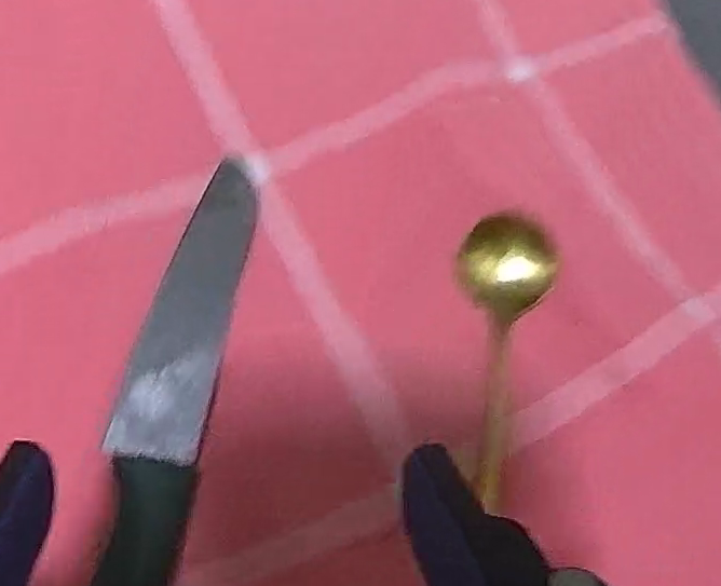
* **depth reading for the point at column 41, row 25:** 19.4 centimetres
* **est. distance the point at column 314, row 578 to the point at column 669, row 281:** 14.0 centimetres
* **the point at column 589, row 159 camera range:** 21.3 centimetres
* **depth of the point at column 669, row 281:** 19.9 centimetres
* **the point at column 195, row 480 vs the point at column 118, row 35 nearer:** the point at column 195, row 480
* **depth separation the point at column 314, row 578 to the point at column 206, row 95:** 4.6 centimetres
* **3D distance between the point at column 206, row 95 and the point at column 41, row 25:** 6.5 centimetres
